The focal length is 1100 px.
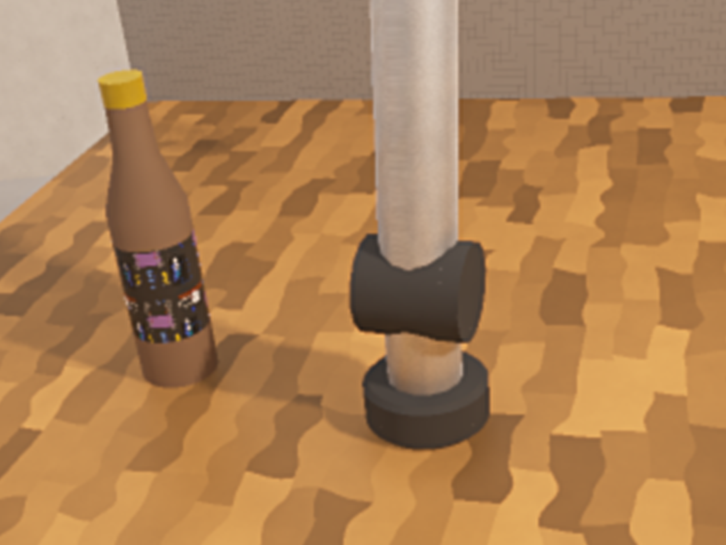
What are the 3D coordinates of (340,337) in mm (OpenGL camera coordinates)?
(-19, -53, -870)

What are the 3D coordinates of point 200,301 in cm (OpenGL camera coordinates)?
(-12.1, -2.2, -81.2)

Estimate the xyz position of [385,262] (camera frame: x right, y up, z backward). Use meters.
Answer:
(0.014, 0.006, -0.693)

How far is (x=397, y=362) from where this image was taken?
72.1 centimetres

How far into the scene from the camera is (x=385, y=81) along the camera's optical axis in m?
0.654

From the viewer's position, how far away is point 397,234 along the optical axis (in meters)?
0.682

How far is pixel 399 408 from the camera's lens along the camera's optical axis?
0.716 meters

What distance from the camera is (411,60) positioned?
25.32 inches

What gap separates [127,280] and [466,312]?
256mm

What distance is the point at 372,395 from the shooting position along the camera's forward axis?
2.403ft

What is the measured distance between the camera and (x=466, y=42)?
1.316 metres

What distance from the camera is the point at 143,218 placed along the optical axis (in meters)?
0.762

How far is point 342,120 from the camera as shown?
1.322 metres
